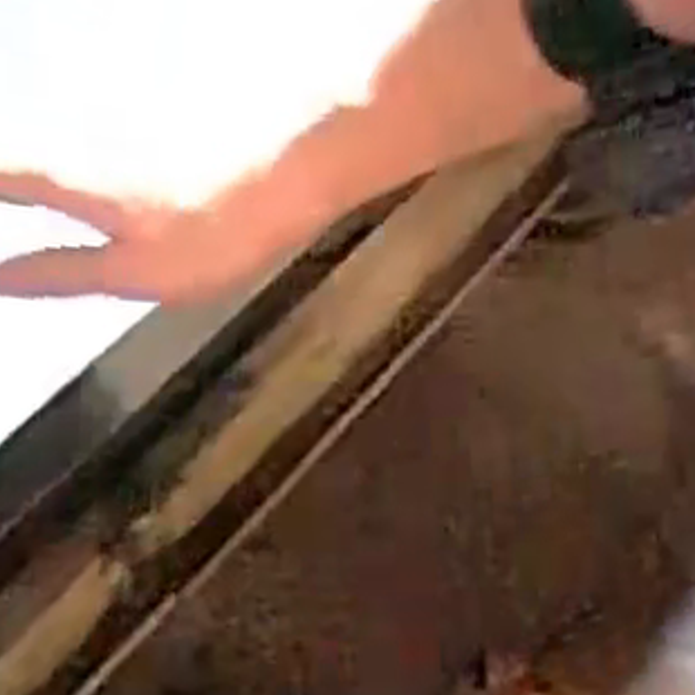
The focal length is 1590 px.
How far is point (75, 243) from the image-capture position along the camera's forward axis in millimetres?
656

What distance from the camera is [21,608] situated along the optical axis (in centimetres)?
123.6

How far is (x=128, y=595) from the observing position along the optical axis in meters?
1.273

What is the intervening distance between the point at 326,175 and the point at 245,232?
0.141 ft

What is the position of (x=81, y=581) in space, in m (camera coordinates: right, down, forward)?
(-0.201, 0.176, 1.235)

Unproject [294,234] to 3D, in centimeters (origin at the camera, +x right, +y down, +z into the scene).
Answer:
(-2.1, -4.5, 62.6)

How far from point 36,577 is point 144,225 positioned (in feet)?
2.111

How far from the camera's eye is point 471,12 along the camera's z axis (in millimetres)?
553

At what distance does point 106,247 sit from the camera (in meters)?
0.641

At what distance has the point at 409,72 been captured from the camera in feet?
1.856

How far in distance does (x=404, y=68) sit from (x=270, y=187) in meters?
0.079

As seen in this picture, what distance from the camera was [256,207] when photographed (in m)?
0.617

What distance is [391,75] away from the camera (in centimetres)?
56.6

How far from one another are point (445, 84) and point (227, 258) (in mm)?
119

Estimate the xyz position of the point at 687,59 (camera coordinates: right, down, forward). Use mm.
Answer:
(113, -95, 518)

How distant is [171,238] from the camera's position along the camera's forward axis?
0.627m
